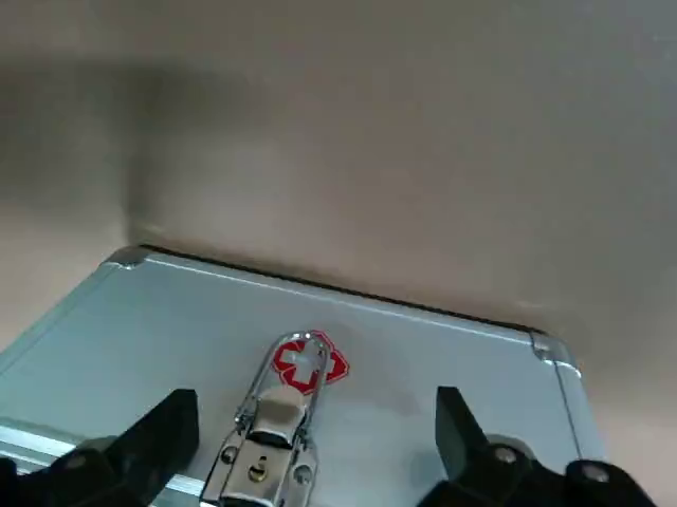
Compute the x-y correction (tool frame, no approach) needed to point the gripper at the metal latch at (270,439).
Left: 0.6 inches, then down: 0.3 inches
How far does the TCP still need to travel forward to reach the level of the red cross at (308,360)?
Around 0.6 inches
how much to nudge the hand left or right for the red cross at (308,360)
Left: 0.2 inches
